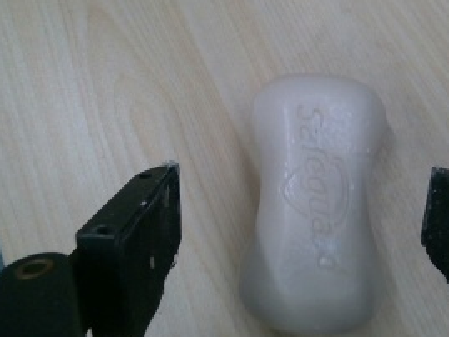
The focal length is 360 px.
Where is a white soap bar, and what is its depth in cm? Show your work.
Pixel: (312, 277)
Edges: (310, 332), (315, 76)
Apparent size = √((315 − 310)² + (332 − 76)²) = 256 px
Actual size ≈ 9.0 cm
Distance = focal length × actual size / apparent size = 360 × 9.0 / 256 = 12.7 cm
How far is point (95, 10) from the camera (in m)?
0.169
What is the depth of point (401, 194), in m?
0.154
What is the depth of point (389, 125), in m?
0.160
